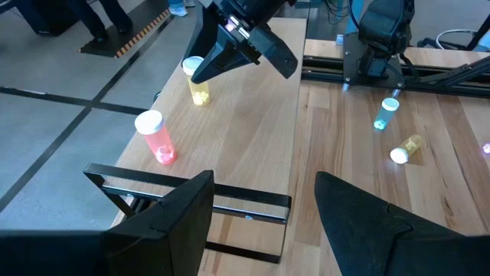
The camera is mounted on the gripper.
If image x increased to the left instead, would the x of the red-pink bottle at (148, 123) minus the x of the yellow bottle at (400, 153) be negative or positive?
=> positive
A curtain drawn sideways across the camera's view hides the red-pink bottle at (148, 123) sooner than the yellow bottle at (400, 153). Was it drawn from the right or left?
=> left
